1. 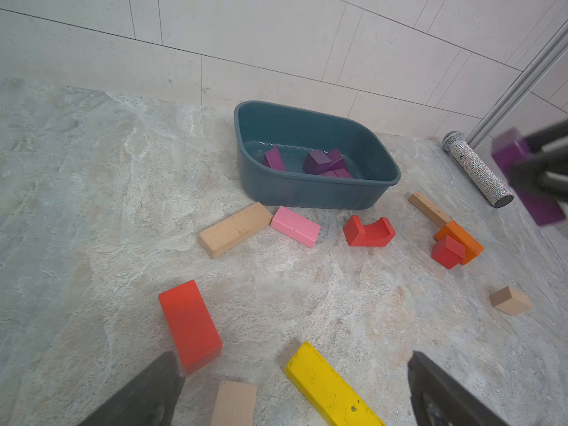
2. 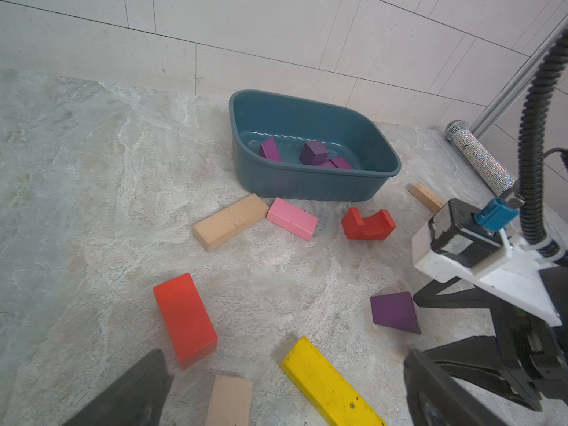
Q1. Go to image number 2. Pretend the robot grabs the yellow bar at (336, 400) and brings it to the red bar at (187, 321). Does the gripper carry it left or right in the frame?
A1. left

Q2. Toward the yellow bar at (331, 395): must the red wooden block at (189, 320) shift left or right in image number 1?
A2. right

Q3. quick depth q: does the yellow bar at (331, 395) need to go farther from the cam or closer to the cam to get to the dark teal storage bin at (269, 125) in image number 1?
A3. farther

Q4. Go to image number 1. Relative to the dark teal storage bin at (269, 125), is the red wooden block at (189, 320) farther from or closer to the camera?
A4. closer

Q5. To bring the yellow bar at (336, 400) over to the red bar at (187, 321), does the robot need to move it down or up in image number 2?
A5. up

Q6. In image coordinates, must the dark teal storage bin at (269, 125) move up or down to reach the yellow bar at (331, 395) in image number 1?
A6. down

